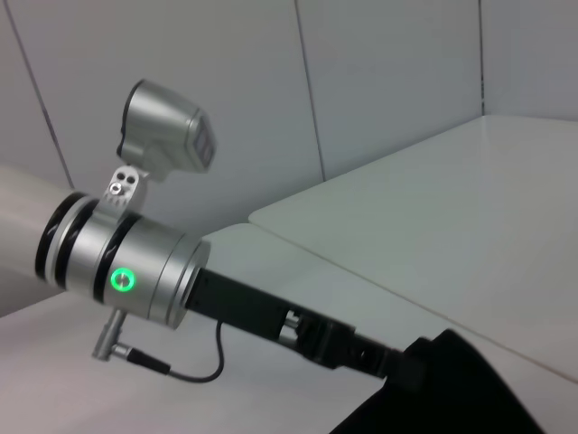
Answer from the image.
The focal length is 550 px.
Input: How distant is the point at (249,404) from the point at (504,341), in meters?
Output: approximately 0.227 meters
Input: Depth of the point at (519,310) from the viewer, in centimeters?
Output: approximately 51.9 centimeters
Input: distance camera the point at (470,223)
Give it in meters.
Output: approximately 0.700 meters
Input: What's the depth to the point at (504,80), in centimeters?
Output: approximately 104.8 centimeters
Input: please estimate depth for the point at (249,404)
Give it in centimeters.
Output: approximately 46.6 centimeters
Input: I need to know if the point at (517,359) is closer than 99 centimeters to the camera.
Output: yes
